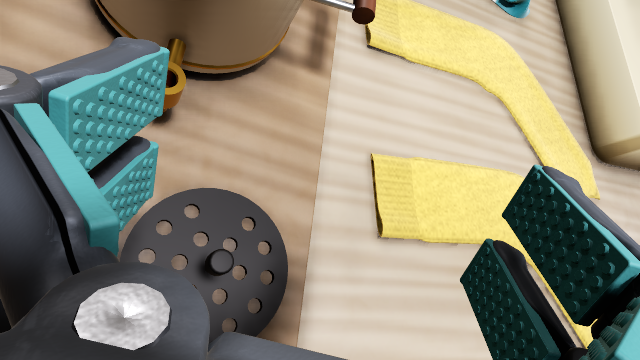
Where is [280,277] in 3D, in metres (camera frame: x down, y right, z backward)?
(0.073, -0.030, -0.298)

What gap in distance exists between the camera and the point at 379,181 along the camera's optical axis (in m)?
0.37

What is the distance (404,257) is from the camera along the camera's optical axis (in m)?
0.37

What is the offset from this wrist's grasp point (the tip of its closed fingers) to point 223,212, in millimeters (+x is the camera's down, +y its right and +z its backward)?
(24, -76, -165)

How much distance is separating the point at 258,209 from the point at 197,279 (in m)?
0.07

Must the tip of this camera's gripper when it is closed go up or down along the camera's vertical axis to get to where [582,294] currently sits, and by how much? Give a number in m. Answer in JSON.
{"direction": "down", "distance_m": 0.027}

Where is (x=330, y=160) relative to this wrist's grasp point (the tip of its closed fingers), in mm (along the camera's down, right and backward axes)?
(-18, 5, -235)

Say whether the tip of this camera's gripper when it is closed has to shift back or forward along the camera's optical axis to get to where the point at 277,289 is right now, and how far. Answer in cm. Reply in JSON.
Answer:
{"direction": "forward", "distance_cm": 16.5}

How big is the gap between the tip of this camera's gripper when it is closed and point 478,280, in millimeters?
60

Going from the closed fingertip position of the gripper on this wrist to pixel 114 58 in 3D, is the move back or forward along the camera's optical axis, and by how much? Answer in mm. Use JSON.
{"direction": "back", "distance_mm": 38}

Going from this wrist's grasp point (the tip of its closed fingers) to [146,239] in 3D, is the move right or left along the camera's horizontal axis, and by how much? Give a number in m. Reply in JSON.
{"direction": "left", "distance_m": 0.121}

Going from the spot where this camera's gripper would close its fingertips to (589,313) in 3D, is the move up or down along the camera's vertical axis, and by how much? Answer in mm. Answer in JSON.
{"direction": "down", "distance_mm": 31}

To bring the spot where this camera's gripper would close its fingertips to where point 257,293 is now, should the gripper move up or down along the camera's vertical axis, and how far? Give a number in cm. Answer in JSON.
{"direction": "down", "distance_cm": 8.2}

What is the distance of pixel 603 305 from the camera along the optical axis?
8.9 centimetres

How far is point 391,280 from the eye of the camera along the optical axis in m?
0.35

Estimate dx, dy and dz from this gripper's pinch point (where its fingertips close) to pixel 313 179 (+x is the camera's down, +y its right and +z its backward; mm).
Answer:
(0, -10, -211)

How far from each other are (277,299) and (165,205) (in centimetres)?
10.5

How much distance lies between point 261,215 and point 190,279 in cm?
6.9

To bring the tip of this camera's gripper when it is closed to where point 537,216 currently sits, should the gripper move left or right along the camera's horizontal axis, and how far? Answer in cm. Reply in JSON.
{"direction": "right", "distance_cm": 5.8}

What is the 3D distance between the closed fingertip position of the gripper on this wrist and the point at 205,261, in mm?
156
